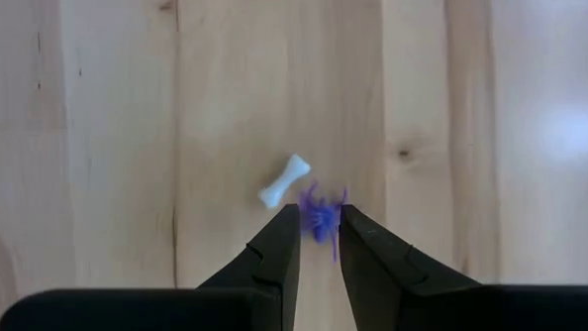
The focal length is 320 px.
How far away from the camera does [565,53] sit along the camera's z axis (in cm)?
15.9

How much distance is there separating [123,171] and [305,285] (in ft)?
0.300

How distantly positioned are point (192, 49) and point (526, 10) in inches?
6.25

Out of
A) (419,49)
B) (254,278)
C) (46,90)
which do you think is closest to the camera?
(254,278)

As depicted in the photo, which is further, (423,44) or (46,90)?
(423,44)

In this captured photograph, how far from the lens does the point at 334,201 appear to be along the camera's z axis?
0.144m

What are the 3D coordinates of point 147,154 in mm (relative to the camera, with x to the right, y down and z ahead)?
(-60, -5, 132)

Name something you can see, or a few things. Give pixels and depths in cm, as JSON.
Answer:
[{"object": "white bone", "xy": [285, 181], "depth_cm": 13.9}, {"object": "purple spider", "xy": [322, 215], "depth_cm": 14.2}]

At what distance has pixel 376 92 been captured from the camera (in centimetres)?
14.6

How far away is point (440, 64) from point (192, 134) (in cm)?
11.7

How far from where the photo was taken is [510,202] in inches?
6.17

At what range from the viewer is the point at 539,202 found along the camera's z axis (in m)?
0.159

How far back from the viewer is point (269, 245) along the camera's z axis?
0.246 feet

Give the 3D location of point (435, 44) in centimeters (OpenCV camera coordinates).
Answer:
(6.6, -5.6, 14.9)

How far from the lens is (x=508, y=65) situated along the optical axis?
6.09 inches

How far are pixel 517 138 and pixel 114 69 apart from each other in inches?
7.32

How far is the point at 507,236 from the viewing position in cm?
15.7

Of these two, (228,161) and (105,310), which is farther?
(228,161)
